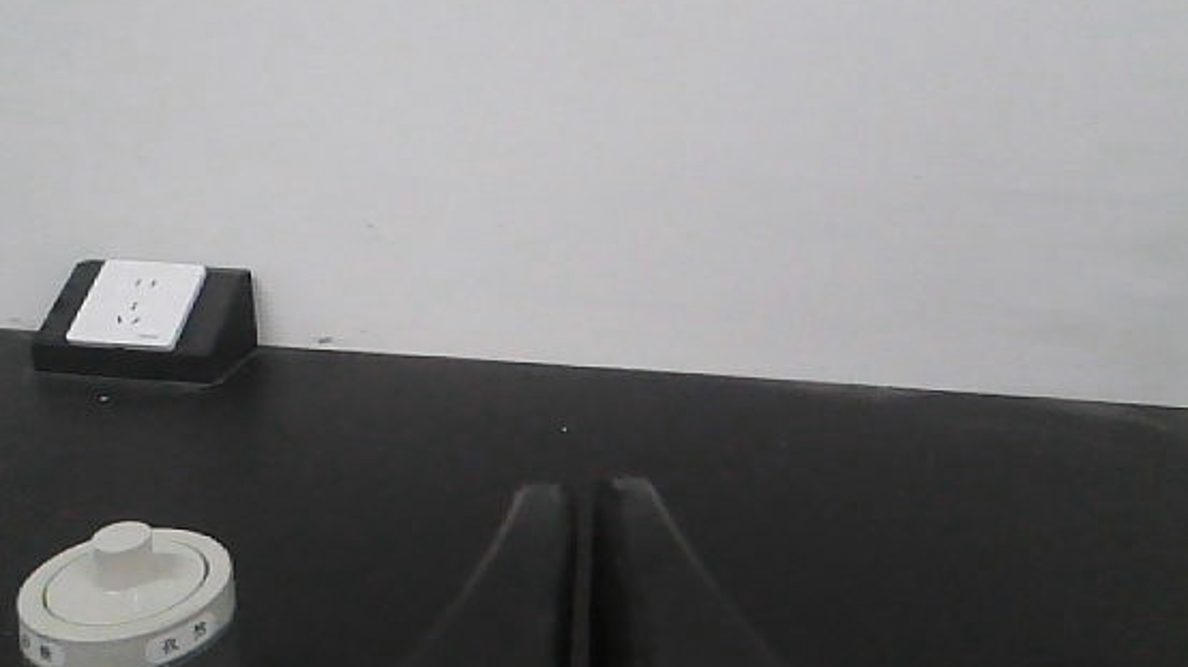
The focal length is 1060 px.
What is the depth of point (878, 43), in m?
0.788
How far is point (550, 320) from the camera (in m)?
0.884
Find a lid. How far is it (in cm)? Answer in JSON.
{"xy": [138, 597], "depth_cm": 41.3}
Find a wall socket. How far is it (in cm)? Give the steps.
Location: (138, 303)
Endpoints: (84, 301), (191, 307)
Span in the image = sqrt((191 - 84)**2 + (307 - 301)**2) = 107 px
Physical span ~ 8.8 cm
Depth = focal length * physical span / span in the image = 1060 * 8.8 / 107 = 87.2 cm
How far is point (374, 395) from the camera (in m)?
0.808
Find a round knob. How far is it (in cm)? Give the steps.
Location: (123, 545)
Endpoints: (120, 522), (126, 588)
Span in the image = sqrt((126 - 120)**2 + (588 - 522)**2) = 66 px
Physical span ~ 2.6 cm
Depth = focal length * physical span / span in the image = 1060 * 2.6 / 66 = 41.8 cm
